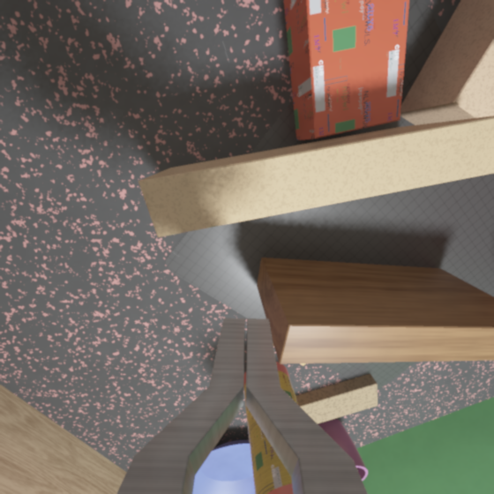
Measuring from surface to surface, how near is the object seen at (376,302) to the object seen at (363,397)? Roughly 156 millimetres.
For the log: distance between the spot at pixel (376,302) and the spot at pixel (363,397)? Roughly 256 millimetres.
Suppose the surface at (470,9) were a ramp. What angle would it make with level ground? Roughly 90°.
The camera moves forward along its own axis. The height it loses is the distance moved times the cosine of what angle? Roughly 24°.
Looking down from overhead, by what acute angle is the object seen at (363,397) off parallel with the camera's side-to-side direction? Roughly 15°.
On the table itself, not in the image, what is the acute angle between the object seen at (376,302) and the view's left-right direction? Roughly 7°.
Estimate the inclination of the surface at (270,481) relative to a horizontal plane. Roughly 90°.
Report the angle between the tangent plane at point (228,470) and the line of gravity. Roughly 90°.
